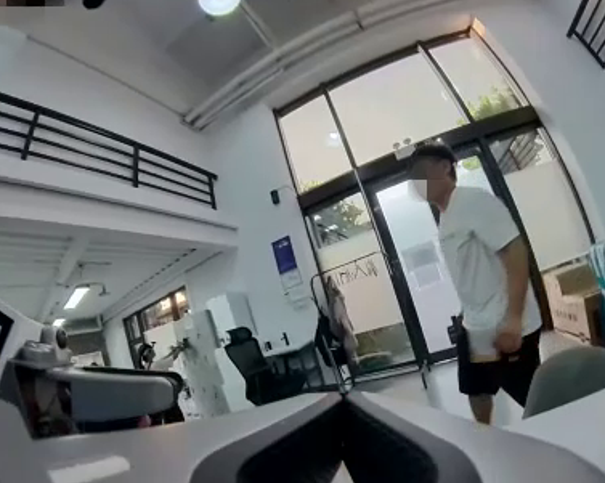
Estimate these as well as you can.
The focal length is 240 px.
Question: Next: the spot at column 183, row 211 or the spot at column 233, row 166, which is closer to the camera?
Answer: the spot at column 183, row 211

Question: What's the distance to the spot at column 150, row 227 from the camera position?
Answer: 245 cm

Question: Next: depth of the spot at column 156, row 150 minus depth of the spot at column 427, row 299.
Answer: 50 cm

Question: What is the direct line distance between the spot at column 183, row 211 and the spot at column 156, row 150?
Answer: 100 cm

Question: Depth check: which is nearer the camera, the spot at column 142, row 318 or the spot at column 209, row 225?
Answer: the spot at column 209, row 225

Question: Could you work out the distance between the spot at column 142, row 318 and the spot at column 150, row 227?
Answer: 376 cm

Question: How long would a straight line from the spot at column 427, row 299 to the spot at column 209, row 225 be?
Answer: 290 cm

